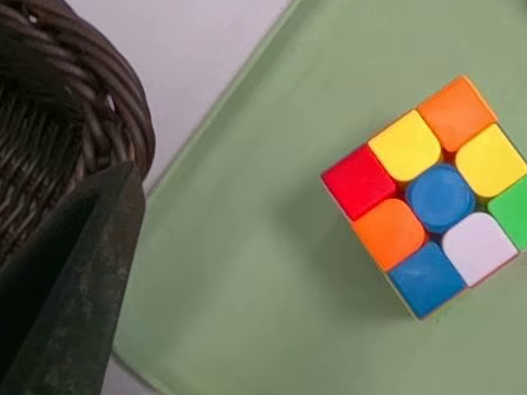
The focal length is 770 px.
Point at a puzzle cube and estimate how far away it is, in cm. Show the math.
Pixel: (442, 194)
Opposite edges: (389, 125), (494, 271)
Span in pixels = √((494 − 389)² + (271 − 125)²) = 180 px
True span ≈ 5.5 cm
Distance from the camera = focal length × true span / span in pixels = 770 × 5.5 / 180 = 23.5 cm
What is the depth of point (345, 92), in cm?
29.7
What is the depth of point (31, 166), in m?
0.297
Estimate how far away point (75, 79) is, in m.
0.204
